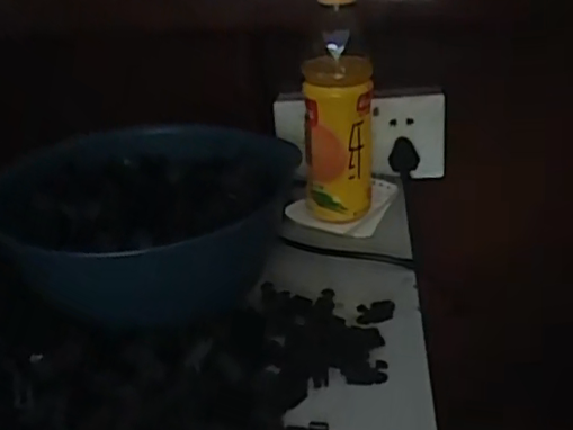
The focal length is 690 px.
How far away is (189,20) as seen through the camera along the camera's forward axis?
1.930 ft

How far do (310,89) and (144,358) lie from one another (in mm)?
261

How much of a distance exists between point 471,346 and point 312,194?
0.24 meters

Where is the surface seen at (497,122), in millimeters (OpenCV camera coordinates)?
(267, -118, 880)

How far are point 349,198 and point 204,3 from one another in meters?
0.20

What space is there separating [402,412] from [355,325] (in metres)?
0.09

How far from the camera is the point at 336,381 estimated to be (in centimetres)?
43.9

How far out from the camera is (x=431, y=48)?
2.256 feet

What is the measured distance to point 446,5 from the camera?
0.61 m

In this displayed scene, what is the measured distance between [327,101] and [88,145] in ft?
0.64

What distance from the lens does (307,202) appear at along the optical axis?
0.61 m

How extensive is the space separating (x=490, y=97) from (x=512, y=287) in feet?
0.89

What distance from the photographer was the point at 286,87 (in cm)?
66.6

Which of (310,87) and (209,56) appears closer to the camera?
(310,87)

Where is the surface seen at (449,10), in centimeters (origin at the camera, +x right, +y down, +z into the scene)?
(14.7, -18.4, 62.5)

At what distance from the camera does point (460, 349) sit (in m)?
0.69

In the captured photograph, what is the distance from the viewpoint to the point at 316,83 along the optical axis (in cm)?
55.6

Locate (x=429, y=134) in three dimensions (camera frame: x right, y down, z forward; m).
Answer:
(0.143, -0.081, 0.696)

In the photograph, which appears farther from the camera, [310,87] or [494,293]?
[494,293]

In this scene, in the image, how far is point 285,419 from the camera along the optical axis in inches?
16.17

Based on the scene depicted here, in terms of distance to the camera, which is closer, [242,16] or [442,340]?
[242,16]

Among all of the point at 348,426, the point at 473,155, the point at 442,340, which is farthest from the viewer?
the point at 473,155

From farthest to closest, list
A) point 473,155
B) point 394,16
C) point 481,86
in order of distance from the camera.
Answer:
1. point 473,155
2. point 481,86
3. point 394,16
